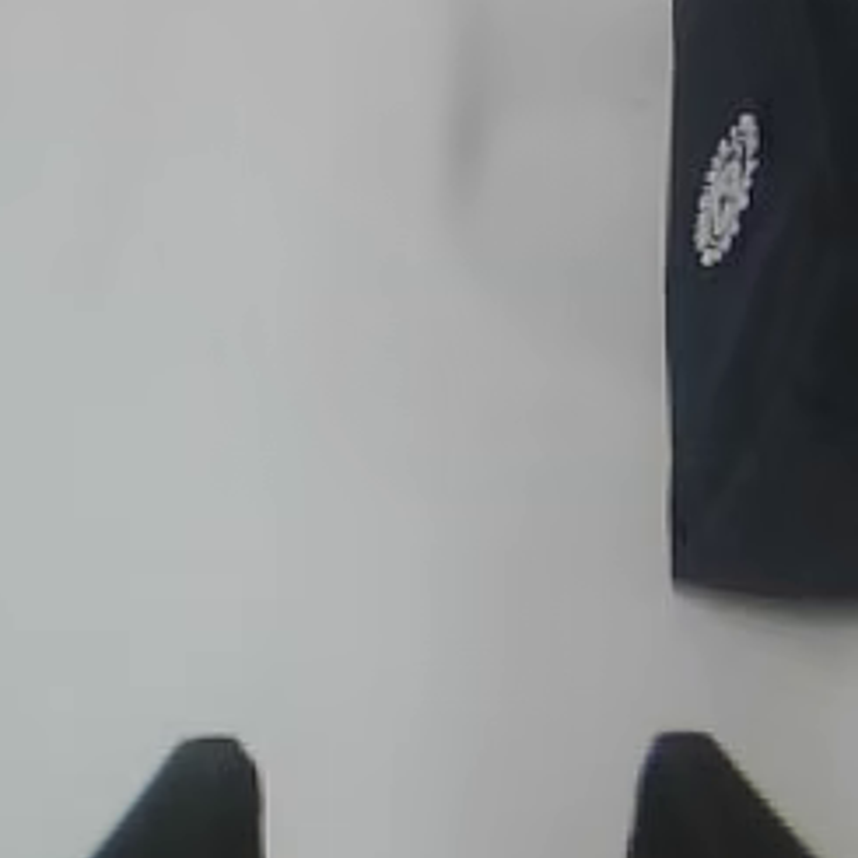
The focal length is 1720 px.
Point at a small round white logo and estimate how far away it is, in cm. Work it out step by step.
Location: (726, 194)
Edge pixels: (713, 262), (740, 114)
Apparent size = √((740 - 713)² + (262 - 114)²) = 150 px
Actual size ≈ 3.6 cm
Depth = focal length × actual size / apparent size = 1720 × 3.6 / 150 = 41.3 cm
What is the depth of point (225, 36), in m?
0.550
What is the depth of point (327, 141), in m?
0.518
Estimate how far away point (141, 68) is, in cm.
54.4
